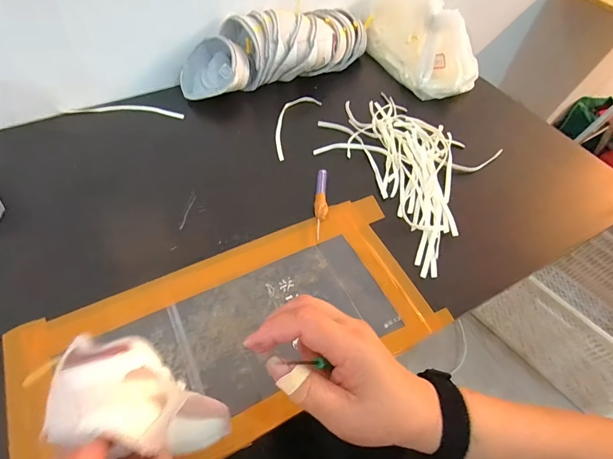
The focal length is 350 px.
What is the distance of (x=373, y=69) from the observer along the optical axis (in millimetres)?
736

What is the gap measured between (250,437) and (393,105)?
0.563m

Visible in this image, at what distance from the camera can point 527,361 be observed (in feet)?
3.757

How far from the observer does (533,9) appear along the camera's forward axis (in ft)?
3.324

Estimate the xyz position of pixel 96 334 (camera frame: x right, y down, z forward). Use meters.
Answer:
(-0.226, 0.113, 0.377)

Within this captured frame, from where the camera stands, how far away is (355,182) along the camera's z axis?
1.750ft

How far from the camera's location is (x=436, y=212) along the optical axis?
0.494 meters

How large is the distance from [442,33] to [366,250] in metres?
0.471

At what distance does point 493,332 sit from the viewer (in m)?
1.204

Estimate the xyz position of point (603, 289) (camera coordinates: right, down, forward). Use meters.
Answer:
(1.110, 0.225, 1.311)

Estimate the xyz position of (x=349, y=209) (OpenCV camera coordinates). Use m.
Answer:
(0.062, -0.029, 0.501)

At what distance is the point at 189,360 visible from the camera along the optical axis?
0.368m

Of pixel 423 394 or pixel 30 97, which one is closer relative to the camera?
pixel 423 394

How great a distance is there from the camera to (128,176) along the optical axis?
1.923ft

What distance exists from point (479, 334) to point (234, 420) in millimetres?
1109

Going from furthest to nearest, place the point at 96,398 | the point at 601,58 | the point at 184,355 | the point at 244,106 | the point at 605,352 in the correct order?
the point at 601,58, the point at 605,352, the point at 244,106, the point at 184,355, the point at 96,398

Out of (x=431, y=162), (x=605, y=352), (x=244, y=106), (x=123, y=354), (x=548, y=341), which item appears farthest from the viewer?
(x=548, y=341)

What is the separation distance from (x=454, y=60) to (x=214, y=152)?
0.463 metres

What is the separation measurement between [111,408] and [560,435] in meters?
0.321

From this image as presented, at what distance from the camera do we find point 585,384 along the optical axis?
103.7cm

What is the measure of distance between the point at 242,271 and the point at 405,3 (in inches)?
25.01

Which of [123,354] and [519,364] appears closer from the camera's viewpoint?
[123,354]

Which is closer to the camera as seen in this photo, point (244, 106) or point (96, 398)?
point (96, 398)
